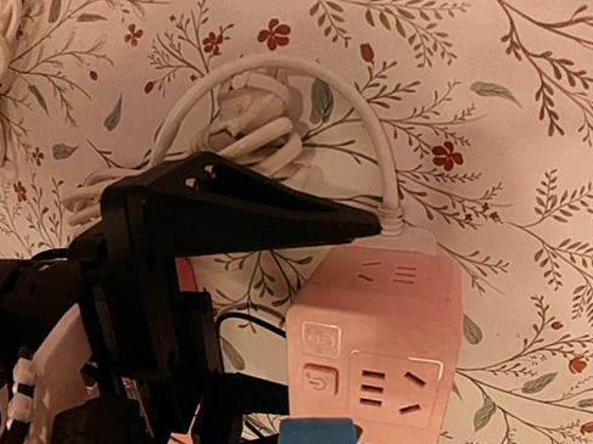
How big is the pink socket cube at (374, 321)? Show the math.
True span ≈ 6.9 cm
Edge pixels: (360, 427), (385, 250)
Span in the image = √((385 - 360)² + (427 - 250)²) = 179 px
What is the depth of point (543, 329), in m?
0.204
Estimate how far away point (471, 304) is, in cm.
21.2
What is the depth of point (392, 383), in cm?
13.7
